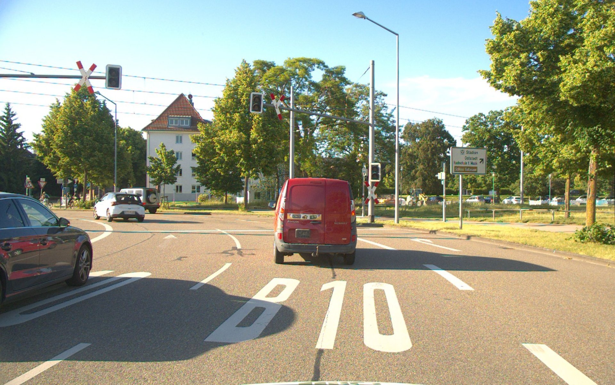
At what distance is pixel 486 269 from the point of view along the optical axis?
10.7 meters

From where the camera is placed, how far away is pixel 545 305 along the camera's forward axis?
7.26 meters

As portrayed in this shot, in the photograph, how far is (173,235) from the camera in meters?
17.8

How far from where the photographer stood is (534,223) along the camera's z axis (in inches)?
1048

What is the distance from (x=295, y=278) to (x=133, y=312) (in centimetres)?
328

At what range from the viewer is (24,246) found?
617 centimetres

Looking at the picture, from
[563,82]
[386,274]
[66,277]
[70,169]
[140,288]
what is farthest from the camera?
[70,169]

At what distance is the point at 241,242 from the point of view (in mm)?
15709

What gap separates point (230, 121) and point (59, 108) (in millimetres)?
20872

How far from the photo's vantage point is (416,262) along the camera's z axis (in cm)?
1159

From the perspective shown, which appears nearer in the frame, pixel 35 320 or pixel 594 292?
pixel 35 320

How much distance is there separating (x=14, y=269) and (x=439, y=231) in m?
17.9

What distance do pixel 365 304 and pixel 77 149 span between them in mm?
47100

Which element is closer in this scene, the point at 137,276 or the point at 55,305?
the point at 55,305

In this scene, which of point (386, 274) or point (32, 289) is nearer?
point (32, 289)

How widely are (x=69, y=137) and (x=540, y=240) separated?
43557 mm

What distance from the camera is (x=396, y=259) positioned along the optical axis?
1203 centimetres

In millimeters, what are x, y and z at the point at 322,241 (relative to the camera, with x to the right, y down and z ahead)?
(199, 973, 10244)

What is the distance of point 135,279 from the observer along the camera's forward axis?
8565 mm

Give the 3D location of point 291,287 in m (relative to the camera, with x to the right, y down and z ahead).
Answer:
(-0.33, 1.49, 8.20)

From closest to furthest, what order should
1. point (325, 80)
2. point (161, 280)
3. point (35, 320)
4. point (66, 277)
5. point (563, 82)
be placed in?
1. point (35, 320)
2. point (66, 277)
3. point (161, 280)
4. point (563, 82)
5. point (325, 80)

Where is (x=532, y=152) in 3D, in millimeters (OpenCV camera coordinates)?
(12722, -2035, 29975)

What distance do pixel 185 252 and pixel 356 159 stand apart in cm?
4667
